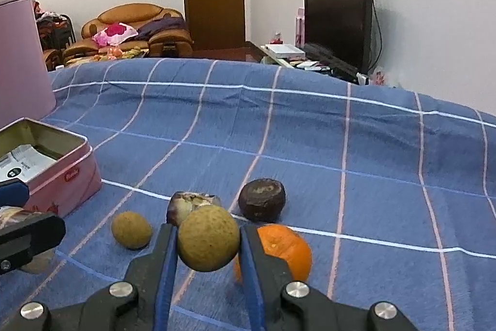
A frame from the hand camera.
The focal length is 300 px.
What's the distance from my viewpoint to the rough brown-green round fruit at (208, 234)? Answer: ~4.3 inches
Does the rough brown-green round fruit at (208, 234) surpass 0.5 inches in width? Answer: yes
